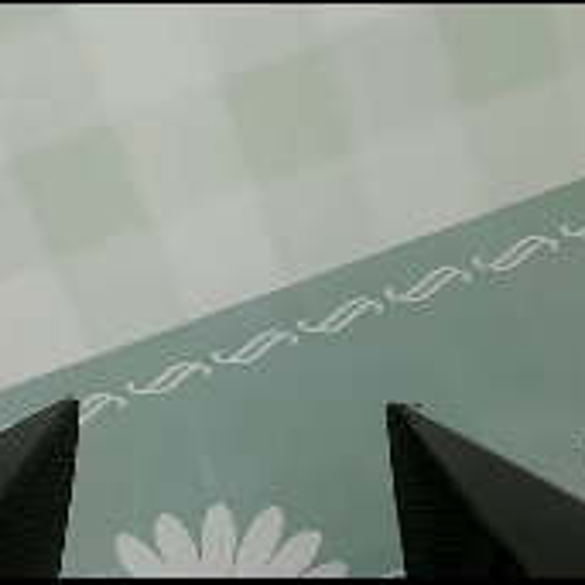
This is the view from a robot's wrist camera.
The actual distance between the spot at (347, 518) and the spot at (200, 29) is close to 20 centimeters.
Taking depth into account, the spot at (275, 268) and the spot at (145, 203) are 5 centimeters apart.
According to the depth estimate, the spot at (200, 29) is 28 centimeters from the camera.
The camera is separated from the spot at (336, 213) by 31 centimeters.
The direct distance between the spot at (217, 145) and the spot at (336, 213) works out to 5 centimeters.
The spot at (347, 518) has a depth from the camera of 34 centimeters.
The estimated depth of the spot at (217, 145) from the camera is 29 centimeters.
